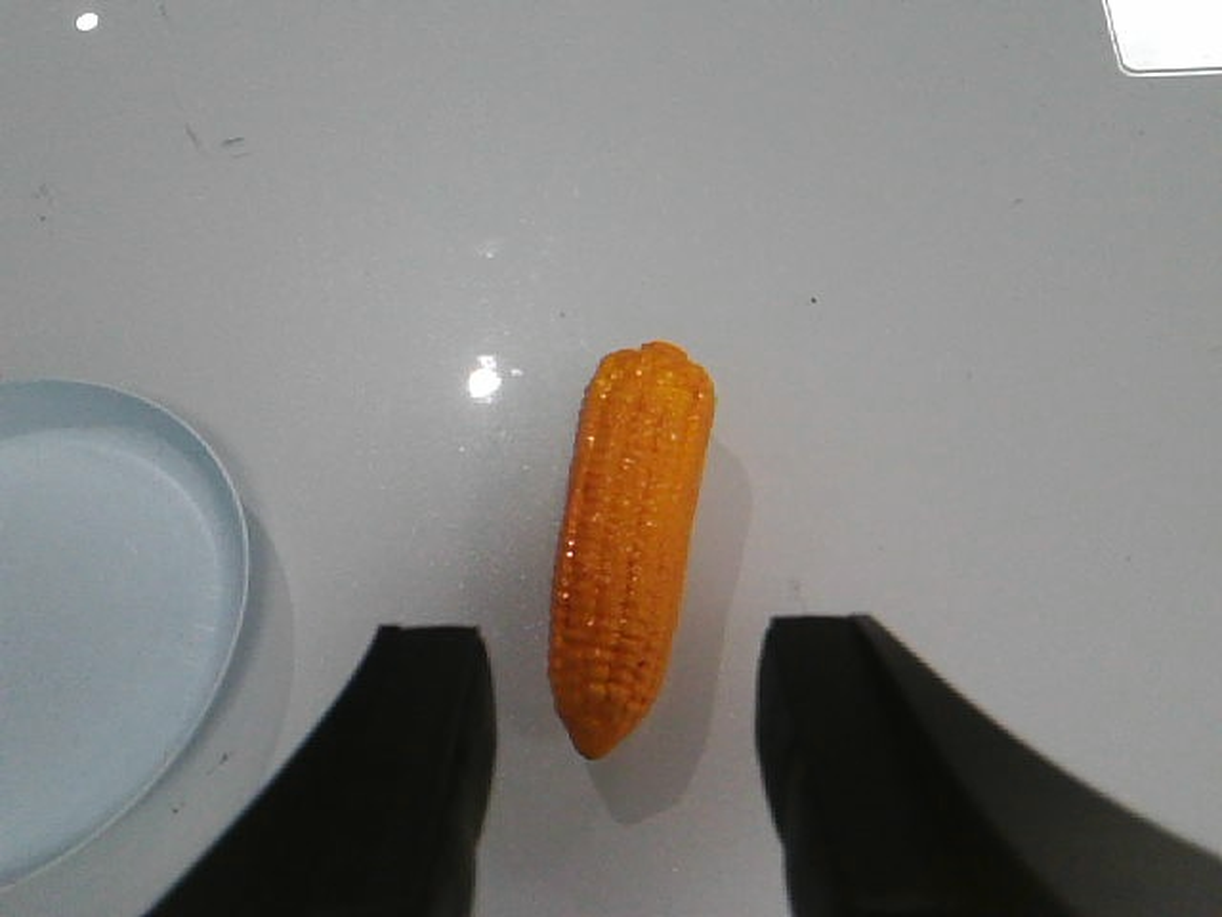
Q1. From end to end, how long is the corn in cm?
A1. 13.7 cm.

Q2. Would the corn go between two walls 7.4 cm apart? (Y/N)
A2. Y.

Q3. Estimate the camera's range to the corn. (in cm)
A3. 30.7 cm.

